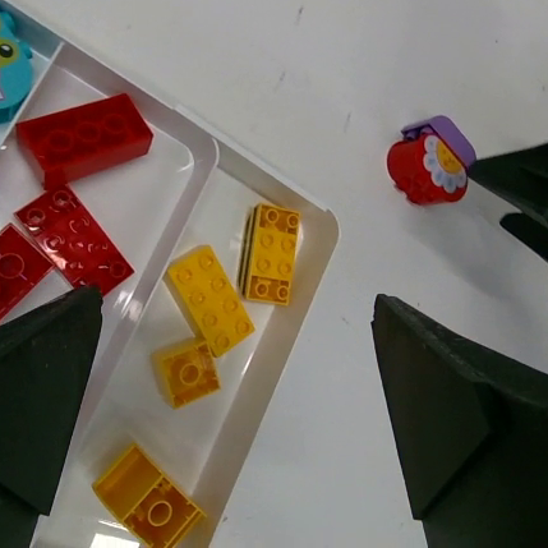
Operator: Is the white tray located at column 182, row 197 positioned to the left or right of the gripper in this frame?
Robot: Left.
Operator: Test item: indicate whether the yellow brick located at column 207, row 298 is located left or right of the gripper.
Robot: Left.
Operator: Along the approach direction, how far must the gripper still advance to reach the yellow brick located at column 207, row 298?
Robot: 87 mm.
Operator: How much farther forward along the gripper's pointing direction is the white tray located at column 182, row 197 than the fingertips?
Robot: 142 mm.
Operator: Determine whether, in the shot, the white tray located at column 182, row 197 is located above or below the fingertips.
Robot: Above.
